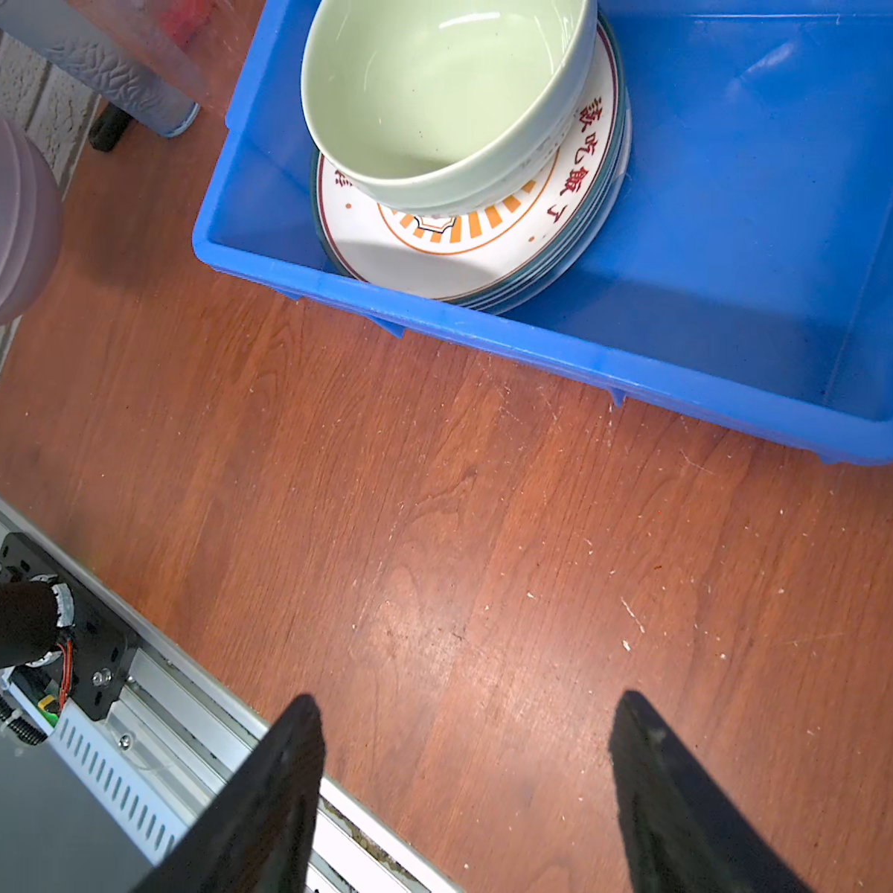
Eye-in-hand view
Query: In image coordinates, must the orange sunburst plate at 477,240 move up or down to reach the pale green bowl at 437,84?
Result: up
Query: In the picture, do the jaws of the gripper sit to the left or to the right of the pale green bowl at 437,84?
Result: right
Query: Relative to the orange sunburst plate at 477,240, is the gripper positioned on the left or the right in this image?
Result: left
